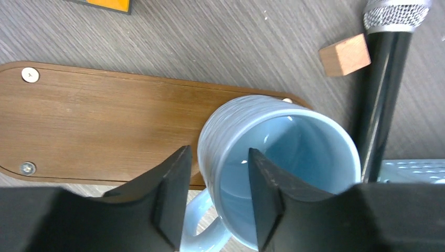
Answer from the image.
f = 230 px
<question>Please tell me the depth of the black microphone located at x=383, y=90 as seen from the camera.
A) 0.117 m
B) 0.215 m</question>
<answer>B</answer>
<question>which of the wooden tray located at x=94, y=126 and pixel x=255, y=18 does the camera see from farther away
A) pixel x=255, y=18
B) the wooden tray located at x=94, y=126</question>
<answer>A</answer>
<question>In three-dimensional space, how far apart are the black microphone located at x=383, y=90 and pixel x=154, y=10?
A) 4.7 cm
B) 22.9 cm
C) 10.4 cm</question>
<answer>B</answer>
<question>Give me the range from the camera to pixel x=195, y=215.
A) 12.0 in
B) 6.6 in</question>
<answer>B</answer>
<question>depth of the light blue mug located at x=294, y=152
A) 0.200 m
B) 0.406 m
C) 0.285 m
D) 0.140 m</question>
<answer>A</answer>
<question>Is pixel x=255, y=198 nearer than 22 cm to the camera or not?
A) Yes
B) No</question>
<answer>A</answer>
